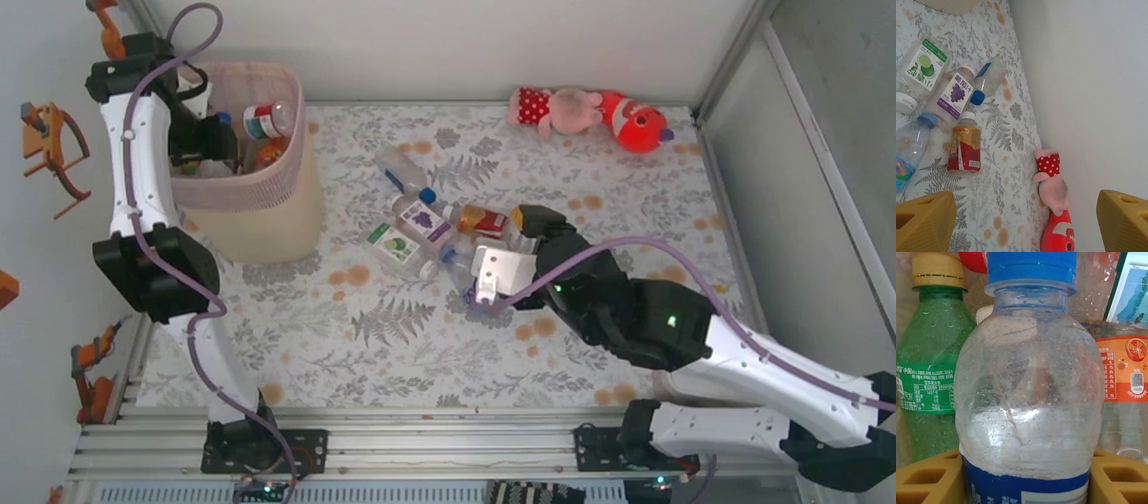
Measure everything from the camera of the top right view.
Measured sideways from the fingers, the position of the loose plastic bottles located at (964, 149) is 0.118m left.
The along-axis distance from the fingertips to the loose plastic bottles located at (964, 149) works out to 0.268m.
